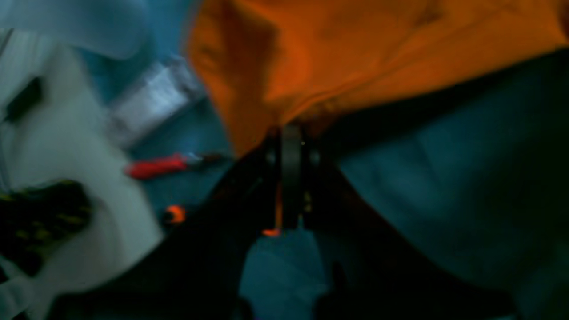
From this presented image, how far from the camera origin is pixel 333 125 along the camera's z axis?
216 millimetres

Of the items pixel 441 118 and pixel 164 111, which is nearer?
pixel 441 118

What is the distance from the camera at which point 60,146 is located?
32.6 cm

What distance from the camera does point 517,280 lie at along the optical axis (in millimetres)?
189

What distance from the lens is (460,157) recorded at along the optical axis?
188 mm

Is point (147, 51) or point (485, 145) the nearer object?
point (485, 145)

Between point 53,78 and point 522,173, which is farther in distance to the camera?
point 53,78

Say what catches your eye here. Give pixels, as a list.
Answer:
- t-shirt (356, 54)

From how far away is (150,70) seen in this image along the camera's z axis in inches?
10.40

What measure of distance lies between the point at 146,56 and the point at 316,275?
297 mm

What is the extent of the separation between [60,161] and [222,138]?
0.263 m

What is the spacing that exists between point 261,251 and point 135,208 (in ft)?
0.577

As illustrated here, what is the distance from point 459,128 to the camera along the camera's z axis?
18.5 centimetres

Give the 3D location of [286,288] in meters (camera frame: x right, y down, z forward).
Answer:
(-0.003, 0.137, 0.262)

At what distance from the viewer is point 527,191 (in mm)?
177

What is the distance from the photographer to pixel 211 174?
261 millimetres

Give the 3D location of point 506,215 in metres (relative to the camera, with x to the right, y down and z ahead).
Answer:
(0.168, 0.041, 0.184)

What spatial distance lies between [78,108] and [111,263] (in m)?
0.218
